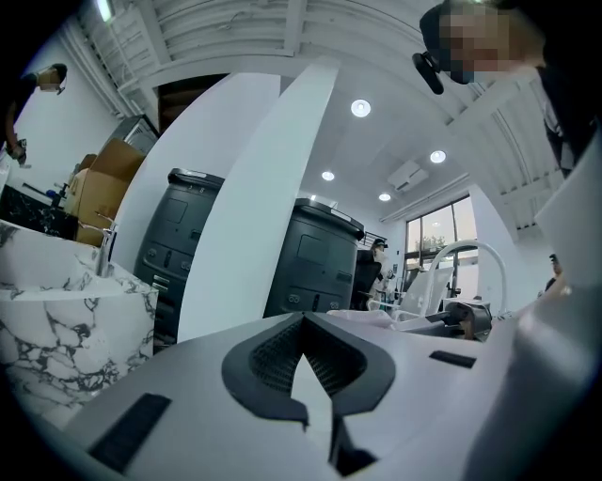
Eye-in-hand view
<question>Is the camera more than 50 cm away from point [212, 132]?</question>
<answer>yep</answer>
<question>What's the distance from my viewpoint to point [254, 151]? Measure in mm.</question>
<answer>Roughly 391 mm from the viewpoint.</answer>
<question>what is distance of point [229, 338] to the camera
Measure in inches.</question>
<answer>Somewhere near 2.5 in.</answer>
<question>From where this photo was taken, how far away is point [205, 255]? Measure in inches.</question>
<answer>Roughly 12.5 in from the viewpoint.</answer>
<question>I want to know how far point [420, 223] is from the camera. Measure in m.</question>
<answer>About 5.591 m.</answer>
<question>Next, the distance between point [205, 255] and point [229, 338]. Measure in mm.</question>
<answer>Close to 324 mm.</answer>
